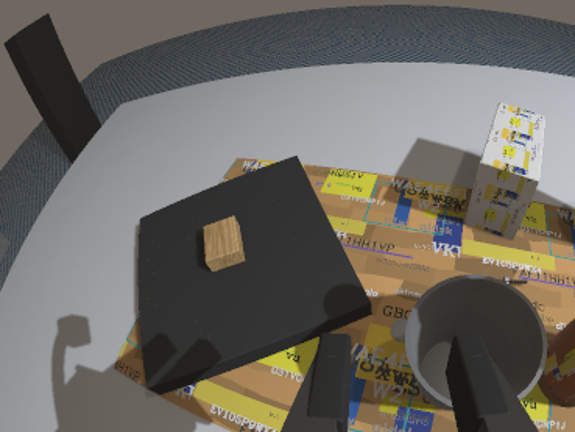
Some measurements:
Along the camera's viewing axis, the block at (x=223, y=244) is 30.3 centimeters out.
Along the camera's viewing axis, the coin at (x=399, y=329) is 25.0 centimeters out.
Along the camera's viewing axis, the surface at (x=147, y=331) is 28.3 centimeters out.
